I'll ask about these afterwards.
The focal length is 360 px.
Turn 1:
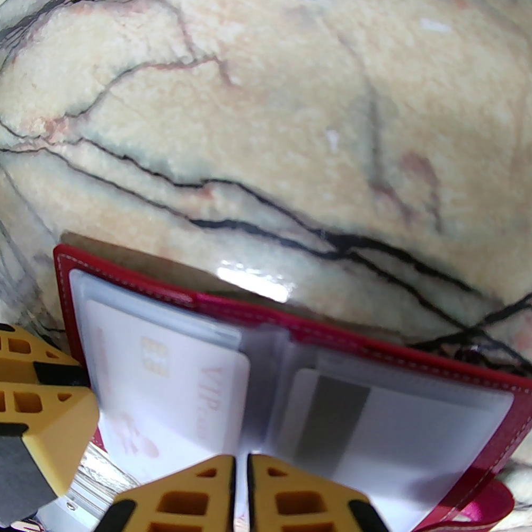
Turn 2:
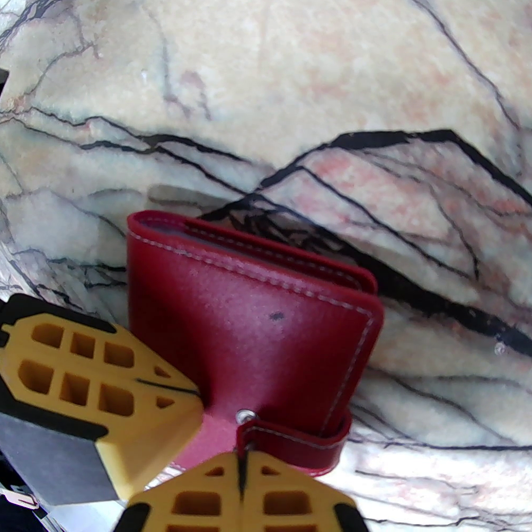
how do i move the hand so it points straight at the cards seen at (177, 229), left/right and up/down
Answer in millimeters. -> You point straight at the cards seen at (177, 229) after moving 22 millimetres left and 47 millimetres up.
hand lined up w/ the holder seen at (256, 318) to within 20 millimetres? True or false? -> false
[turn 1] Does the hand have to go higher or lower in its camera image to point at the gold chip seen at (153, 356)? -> To aim directly at the gold chip seen at (153, 356), the end effector must shift, in its own camera frame, up.
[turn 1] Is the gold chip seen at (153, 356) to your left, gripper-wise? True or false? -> true
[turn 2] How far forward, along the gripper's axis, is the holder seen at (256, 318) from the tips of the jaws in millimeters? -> The remaining forward travel before the fingers are even with the holder seen at (256, 318) is 15 millimetres.
